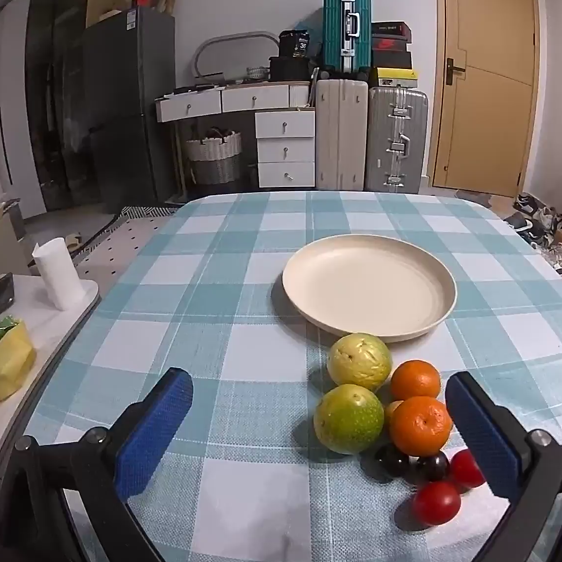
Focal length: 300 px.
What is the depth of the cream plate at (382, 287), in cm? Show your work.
Real size ≈ 19.7 cm
Edges: (282, 273), (456, 299)
Size in the image = √((456 - 282)² + (299 - 273)²) = 176 px
Depth = focal length × real size / size in the image = 300 × 19.7 / 176 = 33.6 cm
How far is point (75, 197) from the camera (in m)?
1.81
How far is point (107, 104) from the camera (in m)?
1.34
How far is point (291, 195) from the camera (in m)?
0.62
